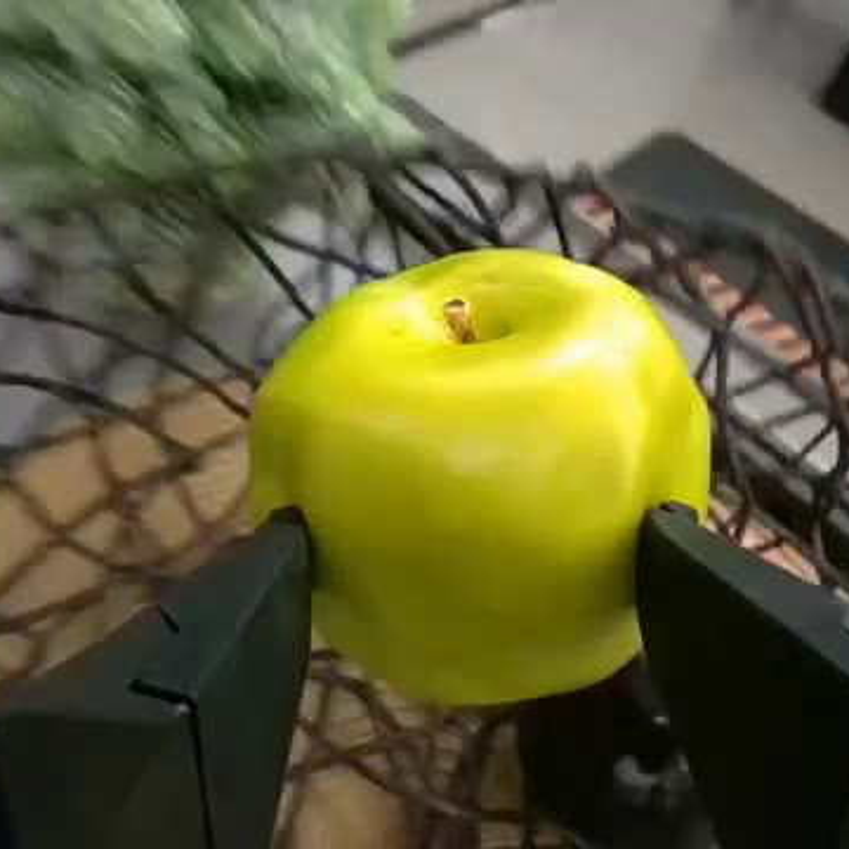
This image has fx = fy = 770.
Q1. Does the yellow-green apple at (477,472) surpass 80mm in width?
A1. No

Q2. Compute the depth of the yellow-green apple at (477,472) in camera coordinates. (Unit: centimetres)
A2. 9.0cm

